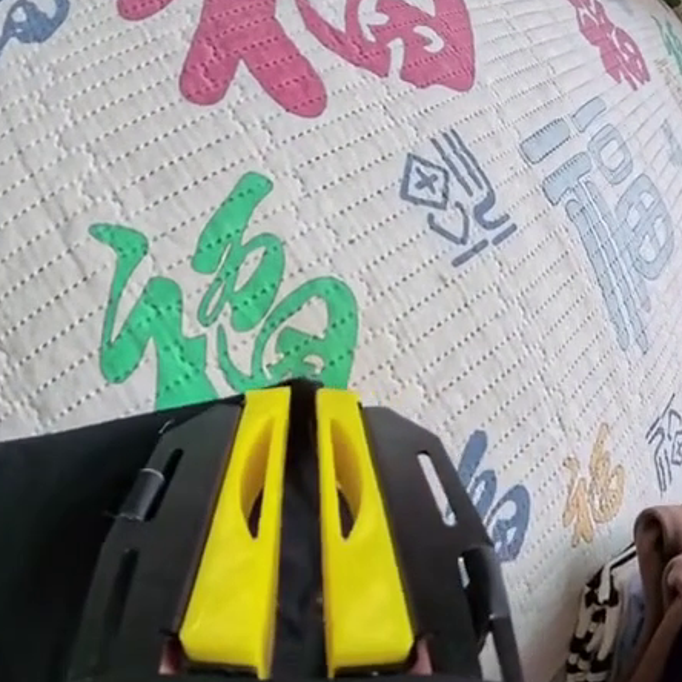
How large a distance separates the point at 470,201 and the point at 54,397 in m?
0.21

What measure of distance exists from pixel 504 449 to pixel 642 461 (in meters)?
0.14

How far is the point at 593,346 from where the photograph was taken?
0.24m

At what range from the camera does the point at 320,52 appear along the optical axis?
0.639 feet

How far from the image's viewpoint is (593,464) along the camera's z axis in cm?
23.0

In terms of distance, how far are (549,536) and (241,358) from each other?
0.20 meters

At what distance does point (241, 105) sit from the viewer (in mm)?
178

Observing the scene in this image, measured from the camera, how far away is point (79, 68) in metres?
0.15

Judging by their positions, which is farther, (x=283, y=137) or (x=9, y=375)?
(x=283, y=137)

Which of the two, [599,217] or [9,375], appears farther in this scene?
[599,217]

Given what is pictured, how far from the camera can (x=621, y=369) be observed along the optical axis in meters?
0.25

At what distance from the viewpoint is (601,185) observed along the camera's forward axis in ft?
0.85

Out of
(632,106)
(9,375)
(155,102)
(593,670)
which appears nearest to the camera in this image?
(9,375)

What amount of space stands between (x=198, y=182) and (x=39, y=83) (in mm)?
96

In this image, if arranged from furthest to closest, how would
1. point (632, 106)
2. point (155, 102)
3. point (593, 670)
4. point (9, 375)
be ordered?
point (632, 106), point (593, 670), point (155, 102), point (9, 375)

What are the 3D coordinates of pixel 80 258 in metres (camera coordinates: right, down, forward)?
(-0.102, -0.035, 0.150)

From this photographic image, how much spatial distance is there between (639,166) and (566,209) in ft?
0.41

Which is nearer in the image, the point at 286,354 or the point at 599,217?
the point at 286,354

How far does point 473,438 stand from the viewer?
0.659 ft

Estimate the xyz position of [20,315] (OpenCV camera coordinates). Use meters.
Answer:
(-0.124, -0.013, 0.140)

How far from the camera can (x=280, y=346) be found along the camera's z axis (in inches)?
6.81

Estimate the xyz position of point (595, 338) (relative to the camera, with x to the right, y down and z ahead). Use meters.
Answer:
(0.155, -0.004, 0.239)

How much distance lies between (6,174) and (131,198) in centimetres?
5.9
